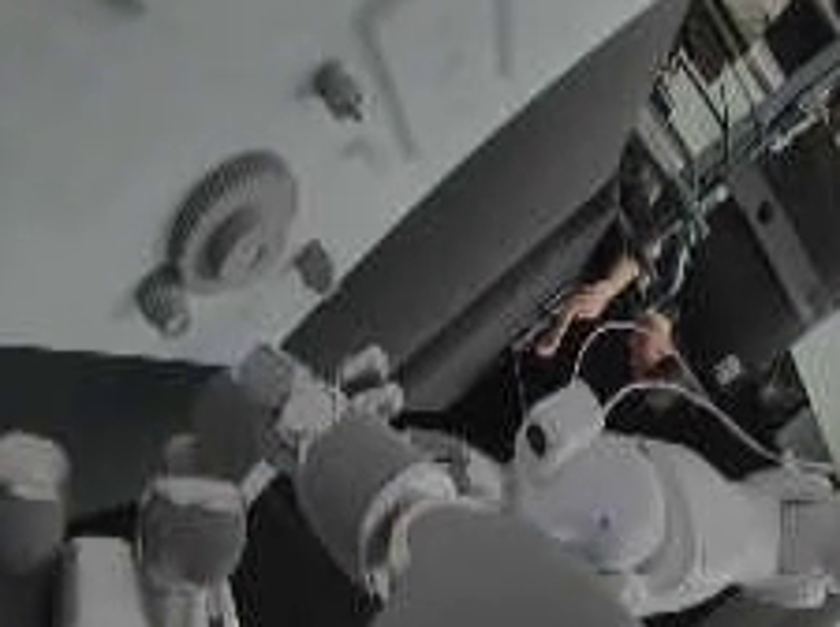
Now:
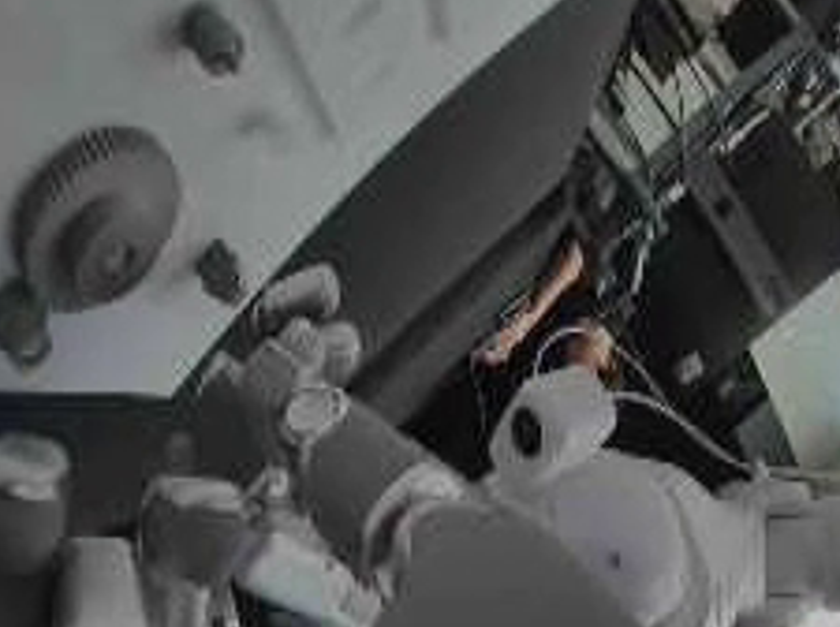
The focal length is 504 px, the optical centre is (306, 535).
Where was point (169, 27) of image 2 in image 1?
[306, 81]
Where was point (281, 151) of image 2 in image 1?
[375, 170]
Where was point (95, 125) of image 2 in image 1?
[244, 151]
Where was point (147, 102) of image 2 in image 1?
[282, 135]
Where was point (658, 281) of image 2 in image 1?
[699, 283]
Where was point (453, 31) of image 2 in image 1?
[515, 74]
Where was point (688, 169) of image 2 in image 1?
[732, 174]
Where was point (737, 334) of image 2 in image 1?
[774, 338]
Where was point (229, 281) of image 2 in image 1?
[321, 275]
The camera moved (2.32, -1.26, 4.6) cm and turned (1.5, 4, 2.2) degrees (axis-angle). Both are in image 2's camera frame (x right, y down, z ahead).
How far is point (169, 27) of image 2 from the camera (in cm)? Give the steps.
In image 1: (306, 81)
Lens distortion: too large to triangulate
Depth ≈ 11.3 cm
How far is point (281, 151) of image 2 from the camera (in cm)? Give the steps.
In image 1: (375, 170)
Lens distortion: too large to triangulate
Depth ≈ 19.7 cm
